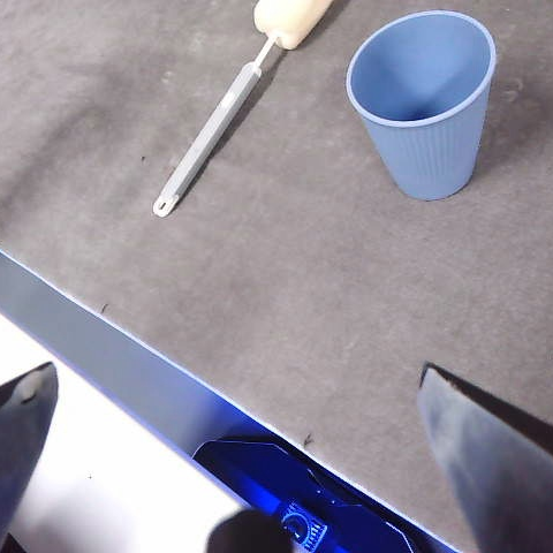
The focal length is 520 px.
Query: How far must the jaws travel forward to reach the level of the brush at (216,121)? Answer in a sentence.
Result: Moving straight along its axis, the tool tip reaches the level of the brush at (216,121) after 39.7 centimeters.
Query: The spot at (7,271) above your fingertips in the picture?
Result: Yes.
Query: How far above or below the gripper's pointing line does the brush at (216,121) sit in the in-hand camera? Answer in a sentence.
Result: The up/down move of the end effector in its own frame that lines it up with the brush at (216,121) is 3.0 centimeters up.
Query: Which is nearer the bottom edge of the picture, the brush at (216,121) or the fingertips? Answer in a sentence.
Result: The fingertips are closer to the bottom edge than the brush at (216,121).
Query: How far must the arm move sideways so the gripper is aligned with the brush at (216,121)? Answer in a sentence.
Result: Centering the tool tip on the brush at (216,121) calls for a sideways translation of 2.4 centimeters left.
